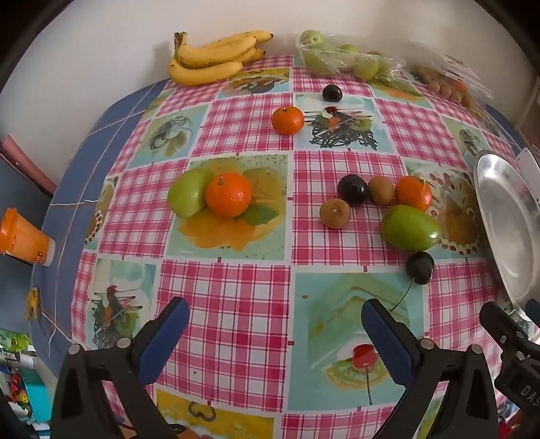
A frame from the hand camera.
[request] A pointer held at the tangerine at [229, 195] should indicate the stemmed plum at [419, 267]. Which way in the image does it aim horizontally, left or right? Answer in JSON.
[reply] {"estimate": "right"}
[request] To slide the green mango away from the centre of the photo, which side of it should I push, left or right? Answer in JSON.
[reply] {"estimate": "left"}
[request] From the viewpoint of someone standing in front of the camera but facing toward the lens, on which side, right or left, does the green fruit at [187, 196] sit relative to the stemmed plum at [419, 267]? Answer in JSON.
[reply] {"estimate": "right"}
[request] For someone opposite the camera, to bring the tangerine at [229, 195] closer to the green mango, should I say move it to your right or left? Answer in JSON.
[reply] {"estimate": "left"}
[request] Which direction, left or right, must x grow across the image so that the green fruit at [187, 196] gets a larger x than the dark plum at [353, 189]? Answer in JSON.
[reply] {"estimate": "left"}
